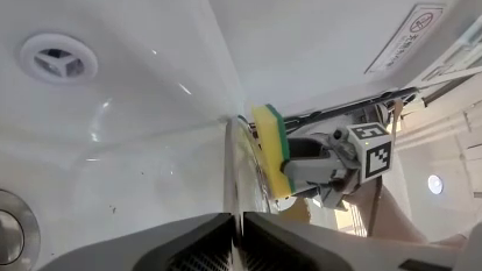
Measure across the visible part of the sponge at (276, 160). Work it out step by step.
True size ~ 14.3 cm
Edge pixels: (265, 104), (284, 197)
Size in the image = sqrt((284 - 265)**2 + (197 - 104)**2) = 95 px
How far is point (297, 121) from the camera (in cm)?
58.9
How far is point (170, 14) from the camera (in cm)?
9.3
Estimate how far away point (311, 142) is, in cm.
31.3
